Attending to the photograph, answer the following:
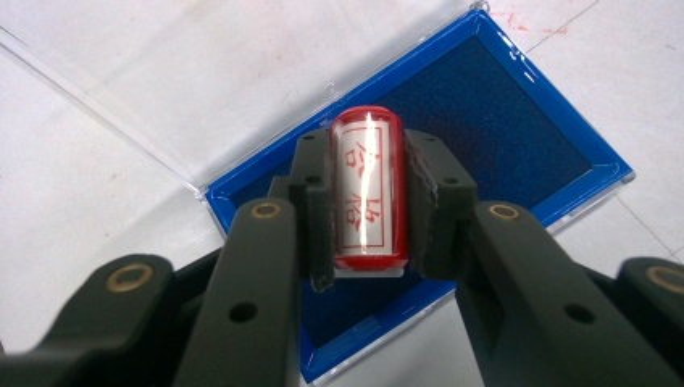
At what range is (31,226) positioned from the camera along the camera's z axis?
6.59 inches

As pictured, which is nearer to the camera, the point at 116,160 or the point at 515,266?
the point at 515,266

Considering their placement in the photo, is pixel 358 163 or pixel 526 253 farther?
pixel 358 163

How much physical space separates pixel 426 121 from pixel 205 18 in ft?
0.41

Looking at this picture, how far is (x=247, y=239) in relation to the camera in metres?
0.07

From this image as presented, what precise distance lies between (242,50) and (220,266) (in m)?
0.14

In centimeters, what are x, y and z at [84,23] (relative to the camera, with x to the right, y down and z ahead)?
(-13.9, -9.2, 18.8)

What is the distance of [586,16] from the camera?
0.481 feet

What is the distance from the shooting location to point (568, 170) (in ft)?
0.40

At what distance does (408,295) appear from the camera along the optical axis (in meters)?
0.12

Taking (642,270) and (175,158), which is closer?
(642,270)

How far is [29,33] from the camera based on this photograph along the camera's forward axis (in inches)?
7.55

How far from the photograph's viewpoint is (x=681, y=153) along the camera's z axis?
0.428 ft

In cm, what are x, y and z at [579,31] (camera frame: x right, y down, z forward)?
(10.0, -6.8, 14.6)

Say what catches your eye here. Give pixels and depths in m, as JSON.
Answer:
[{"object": "red stamp", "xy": [368, 189], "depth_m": 0.102}]

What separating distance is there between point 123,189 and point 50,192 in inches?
1.56

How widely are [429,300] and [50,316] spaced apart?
16.6cm

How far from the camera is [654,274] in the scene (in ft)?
0.21
